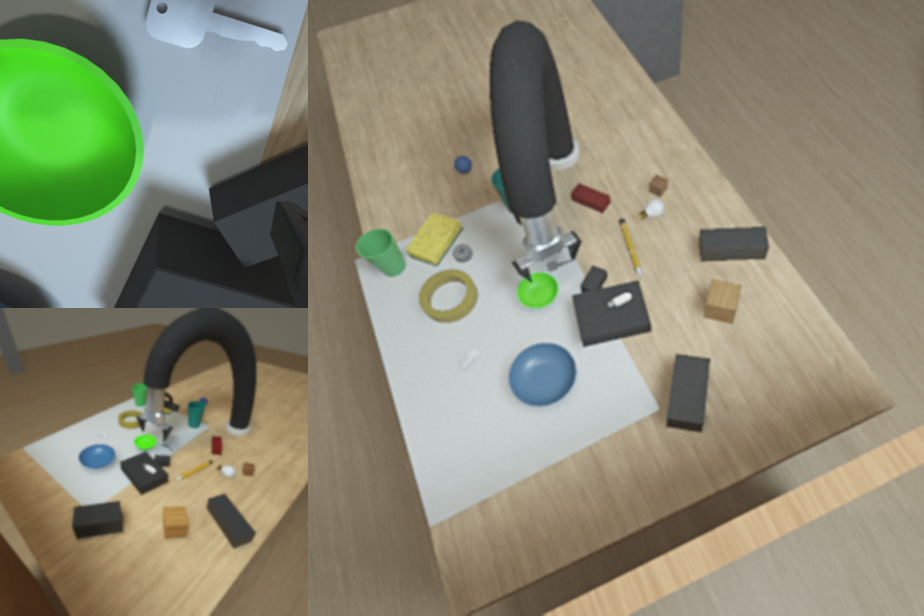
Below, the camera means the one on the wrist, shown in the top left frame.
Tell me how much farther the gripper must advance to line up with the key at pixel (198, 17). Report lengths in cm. Still 5.6 cm.
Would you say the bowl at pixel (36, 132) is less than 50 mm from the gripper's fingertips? no
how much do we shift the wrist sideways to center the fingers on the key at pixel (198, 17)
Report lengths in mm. 24 mm to the right, approximately.
